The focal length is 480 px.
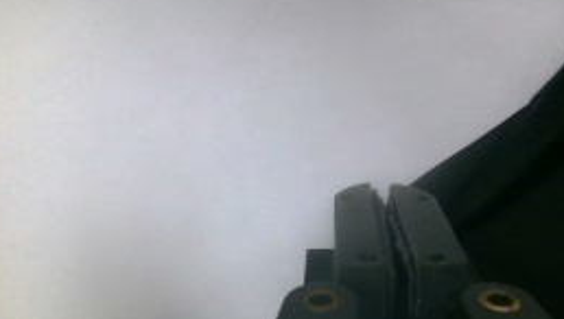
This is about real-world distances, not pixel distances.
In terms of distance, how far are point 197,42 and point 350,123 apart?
0.216 feet

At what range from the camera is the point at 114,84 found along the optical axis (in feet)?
0.52

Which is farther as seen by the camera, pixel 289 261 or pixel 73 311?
pixel 73 311

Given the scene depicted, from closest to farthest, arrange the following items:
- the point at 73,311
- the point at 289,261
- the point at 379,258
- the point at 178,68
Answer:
the point at 379,258
the point at 289,261
the point at 73,311
the point at 178,68

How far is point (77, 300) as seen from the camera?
0.13 m

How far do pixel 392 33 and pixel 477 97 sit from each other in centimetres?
3.2

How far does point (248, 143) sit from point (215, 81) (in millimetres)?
37

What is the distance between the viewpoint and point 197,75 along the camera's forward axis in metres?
0.15

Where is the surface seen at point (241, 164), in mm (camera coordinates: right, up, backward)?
(-9, -1, -113)

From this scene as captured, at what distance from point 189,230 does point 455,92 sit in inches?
2.81

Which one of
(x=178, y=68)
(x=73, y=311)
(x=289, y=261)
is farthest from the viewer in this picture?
(x=178, y=68)

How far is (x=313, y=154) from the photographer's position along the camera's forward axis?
0.365ft

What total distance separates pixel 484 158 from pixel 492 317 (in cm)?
5.1

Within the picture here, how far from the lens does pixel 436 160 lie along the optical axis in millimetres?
105

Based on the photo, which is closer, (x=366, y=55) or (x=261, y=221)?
(x=261, y=221)

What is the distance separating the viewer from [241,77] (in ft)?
0.45

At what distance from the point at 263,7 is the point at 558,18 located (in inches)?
3.44

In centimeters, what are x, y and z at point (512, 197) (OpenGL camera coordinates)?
(5.1, -0.8, -10.0)

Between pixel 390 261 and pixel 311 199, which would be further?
pixel 311 199

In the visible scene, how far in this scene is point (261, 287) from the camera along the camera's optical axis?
9.5 cm

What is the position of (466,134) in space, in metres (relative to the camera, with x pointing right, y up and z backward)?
(0.043, 0.006, -0.107)

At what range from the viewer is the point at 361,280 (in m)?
0.07

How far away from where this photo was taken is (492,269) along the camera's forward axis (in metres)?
0.09
